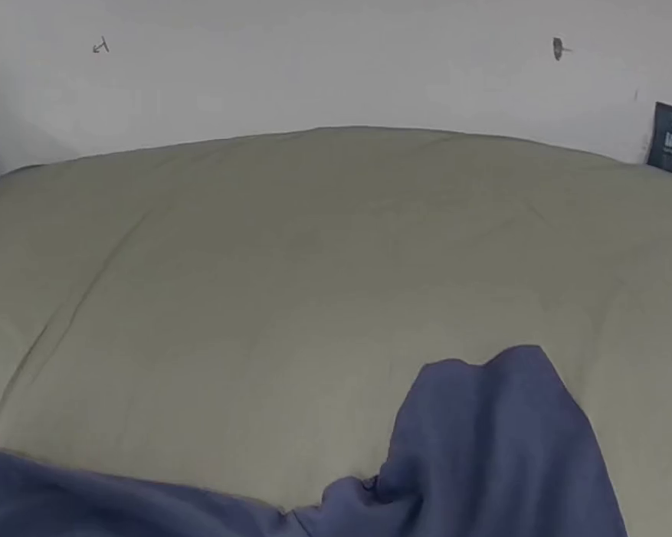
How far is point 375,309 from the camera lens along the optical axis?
364 mm

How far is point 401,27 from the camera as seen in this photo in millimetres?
786

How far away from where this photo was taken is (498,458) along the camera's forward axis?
23.2cm

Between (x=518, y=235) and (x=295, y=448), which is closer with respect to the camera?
(x=295, y=448)

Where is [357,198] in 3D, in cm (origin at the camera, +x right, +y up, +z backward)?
(2.8, 8.8, -55.0)

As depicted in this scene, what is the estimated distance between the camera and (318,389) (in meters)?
0.295

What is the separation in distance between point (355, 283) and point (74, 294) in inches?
12.03

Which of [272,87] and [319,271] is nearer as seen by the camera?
[319,271]

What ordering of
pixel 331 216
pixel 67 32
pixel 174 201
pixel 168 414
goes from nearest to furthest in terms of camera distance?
pixel 168 414 < pixel 331 216 < pixel 174 201 < pixel 67 32

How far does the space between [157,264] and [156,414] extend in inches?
8.51

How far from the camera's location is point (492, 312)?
0.355 metres

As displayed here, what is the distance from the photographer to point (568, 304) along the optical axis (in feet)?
1.178

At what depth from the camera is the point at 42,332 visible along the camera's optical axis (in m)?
0.376

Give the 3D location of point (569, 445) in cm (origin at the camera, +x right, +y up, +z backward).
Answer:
(15.0, -9.9, -23.4)

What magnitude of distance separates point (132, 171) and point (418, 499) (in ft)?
2.586

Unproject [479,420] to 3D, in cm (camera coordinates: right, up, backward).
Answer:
(9.3, -9.1, -25.6)

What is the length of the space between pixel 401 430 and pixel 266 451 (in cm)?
8.7

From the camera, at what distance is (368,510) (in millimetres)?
212

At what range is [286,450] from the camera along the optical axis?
0.254 m

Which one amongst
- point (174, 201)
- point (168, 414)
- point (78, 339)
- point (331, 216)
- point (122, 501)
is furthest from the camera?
point (174, 201)

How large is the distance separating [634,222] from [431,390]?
16.59 inches

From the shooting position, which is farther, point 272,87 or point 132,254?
point 272,87

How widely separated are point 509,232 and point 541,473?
0.296 m
